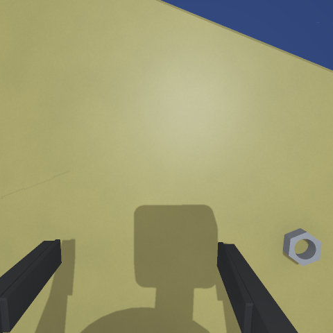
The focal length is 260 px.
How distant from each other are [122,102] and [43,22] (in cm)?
5.5

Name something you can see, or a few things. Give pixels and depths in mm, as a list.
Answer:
- nut (310, 251): 116 mm

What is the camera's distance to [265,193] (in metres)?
0.120

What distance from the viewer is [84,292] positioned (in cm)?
12.6

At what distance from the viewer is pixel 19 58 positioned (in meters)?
0.126

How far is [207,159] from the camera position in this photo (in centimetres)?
12.1

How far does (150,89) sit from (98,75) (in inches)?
1.02

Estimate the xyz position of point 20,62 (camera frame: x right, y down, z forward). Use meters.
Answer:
(-0.072, -0.051, 0.126)

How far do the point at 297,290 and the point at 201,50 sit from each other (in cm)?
11.8

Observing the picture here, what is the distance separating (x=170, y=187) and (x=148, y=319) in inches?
2.51

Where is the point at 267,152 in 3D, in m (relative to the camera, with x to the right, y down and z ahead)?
(0.046, -0.007, 0.119)

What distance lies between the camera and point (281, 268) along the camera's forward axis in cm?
12.0

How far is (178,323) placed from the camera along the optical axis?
0.404 feet

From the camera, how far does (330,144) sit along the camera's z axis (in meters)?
0.118

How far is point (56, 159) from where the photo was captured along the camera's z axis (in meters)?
0.125
